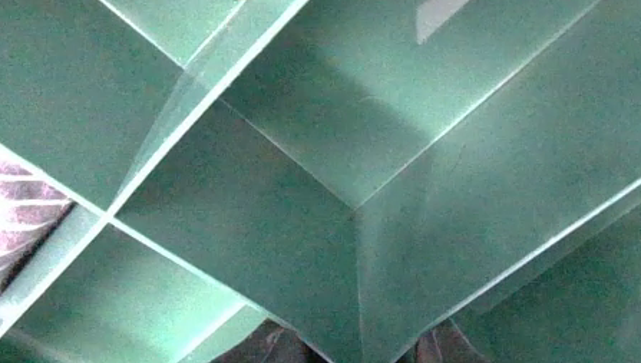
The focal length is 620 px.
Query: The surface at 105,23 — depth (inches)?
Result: 6.1 inches
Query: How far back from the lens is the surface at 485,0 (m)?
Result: 0.161 meters
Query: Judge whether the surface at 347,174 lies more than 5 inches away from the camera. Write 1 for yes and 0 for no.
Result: 1
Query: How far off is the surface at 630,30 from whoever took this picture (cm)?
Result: 14.1 centimeters
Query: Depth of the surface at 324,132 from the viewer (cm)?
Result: 17.8 centimeters
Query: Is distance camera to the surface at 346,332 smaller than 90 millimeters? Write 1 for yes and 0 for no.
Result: 0
